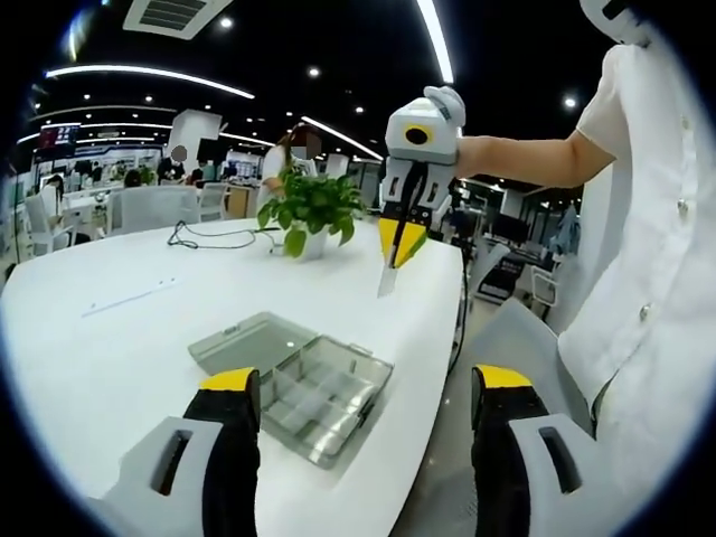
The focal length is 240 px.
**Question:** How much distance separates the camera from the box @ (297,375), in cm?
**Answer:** about 28.4 centimetres

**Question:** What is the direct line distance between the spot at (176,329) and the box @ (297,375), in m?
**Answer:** about 0.228 metres

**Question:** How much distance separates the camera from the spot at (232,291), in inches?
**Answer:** about 18.3 inches

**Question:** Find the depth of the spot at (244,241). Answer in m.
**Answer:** about 0.823 metres

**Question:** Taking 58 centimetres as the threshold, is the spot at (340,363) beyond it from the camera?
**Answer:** no

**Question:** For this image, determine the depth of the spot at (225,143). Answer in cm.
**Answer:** about 294.9 centimetres

